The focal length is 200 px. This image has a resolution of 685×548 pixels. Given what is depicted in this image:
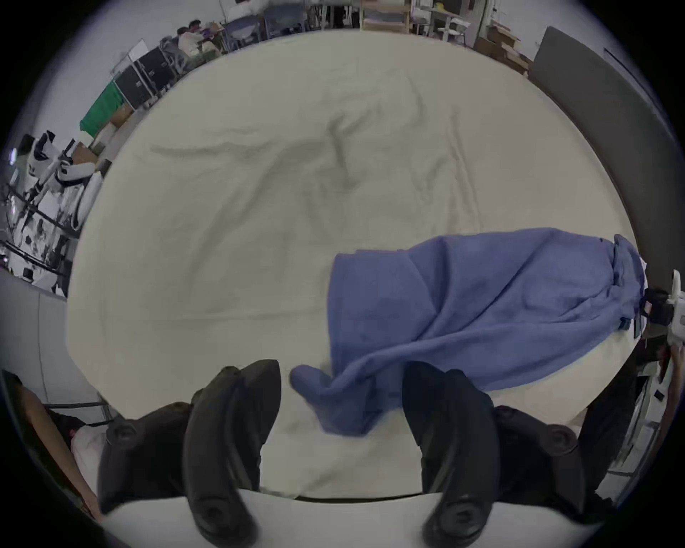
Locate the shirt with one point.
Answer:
(482, 303)

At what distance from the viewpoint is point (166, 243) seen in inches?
8.14

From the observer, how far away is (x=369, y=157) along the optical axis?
0.21 metres

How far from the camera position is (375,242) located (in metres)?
0.19

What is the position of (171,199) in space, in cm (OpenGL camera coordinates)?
(-26.2, 11.6, -22.5)

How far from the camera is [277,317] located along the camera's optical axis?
0.18 m

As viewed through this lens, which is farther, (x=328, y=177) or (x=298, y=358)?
(x=328, y=177)

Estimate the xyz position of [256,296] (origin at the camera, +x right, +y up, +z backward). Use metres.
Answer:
(-0.083, -0.021, -0.183)

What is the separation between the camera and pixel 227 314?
181 mm

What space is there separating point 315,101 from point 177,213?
0.906ft

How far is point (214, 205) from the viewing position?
0.21 meters

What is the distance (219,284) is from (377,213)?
178 mm

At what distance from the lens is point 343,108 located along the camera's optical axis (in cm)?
24.3

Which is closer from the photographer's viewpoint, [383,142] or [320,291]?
[320,291]

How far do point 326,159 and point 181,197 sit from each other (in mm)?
219

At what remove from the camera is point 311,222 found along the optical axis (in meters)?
0.20

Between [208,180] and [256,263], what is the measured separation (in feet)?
0.53
